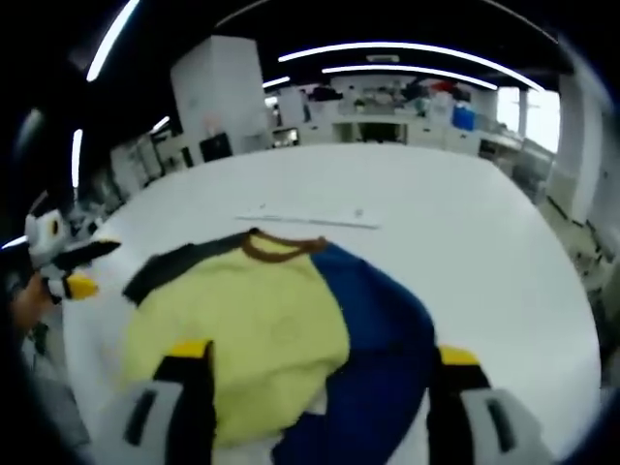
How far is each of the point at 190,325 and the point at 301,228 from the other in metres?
0.226

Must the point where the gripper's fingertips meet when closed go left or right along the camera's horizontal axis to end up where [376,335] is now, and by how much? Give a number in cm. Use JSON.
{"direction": "right", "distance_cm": 3.9}

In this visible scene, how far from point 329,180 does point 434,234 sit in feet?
0.963

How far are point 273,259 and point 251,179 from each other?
42.5cm

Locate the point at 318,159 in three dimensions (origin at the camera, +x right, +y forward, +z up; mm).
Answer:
(0, 650, 317)

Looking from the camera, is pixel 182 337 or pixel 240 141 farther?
pixel 240 141

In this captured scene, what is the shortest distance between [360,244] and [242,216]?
256mm

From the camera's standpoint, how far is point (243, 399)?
0.422 feet

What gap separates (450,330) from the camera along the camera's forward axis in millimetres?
163

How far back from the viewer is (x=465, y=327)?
0.160 meters

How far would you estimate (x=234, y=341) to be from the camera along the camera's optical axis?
18.5 centimetres

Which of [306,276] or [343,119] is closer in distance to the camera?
[306,276]

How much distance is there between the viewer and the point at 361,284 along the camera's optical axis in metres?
0.215

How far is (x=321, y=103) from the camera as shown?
1.816 m

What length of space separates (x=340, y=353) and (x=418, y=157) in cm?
67.4

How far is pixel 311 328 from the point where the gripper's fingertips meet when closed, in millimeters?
65

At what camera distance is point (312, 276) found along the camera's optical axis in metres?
0.242

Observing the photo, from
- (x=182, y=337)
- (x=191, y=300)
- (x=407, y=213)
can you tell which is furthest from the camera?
(x=407, y=213)

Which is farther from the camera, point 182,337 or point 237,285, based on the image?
point 237,285

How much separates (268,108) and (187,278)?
2547 mm

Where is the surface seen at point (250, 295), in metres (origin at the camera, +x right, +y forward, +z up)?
(-0.082, 0.232, -0.054)

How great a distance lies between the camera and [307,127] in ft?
6.379

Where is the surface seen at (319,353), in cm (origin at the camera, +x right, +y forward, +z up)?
(0.1, 15.5, -8.5)

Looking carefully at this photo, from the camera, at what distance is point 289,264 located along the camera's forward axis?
26.2 centimetres

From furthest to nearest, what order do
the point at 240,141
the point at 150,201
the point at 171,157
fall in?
the point at 171,157 > the point at 240,141 > the point at 150,201

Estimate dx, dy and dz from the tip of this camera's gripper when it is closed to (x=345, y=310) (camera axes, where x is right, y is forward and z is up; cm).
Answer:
(1.5, 6.6, -0.3)

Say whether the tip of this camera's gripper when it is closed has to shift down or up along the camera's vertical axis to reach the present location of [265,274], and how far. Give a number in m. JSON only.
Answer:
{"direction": "up", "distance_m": 0.025}
